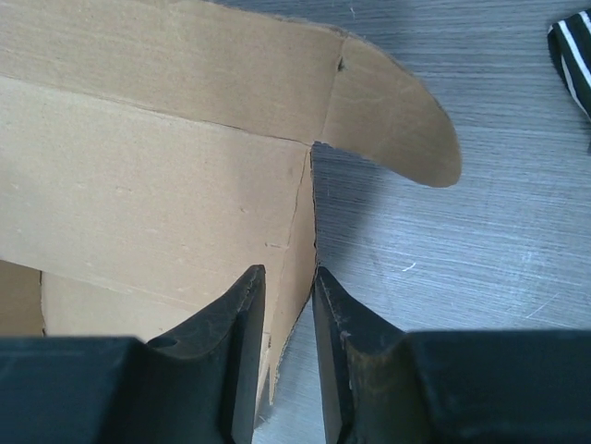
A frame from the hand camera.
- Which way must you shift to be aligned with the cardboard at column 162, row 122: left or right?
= left
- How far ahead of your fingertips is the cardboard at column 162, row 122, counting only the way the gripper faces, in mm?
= 104
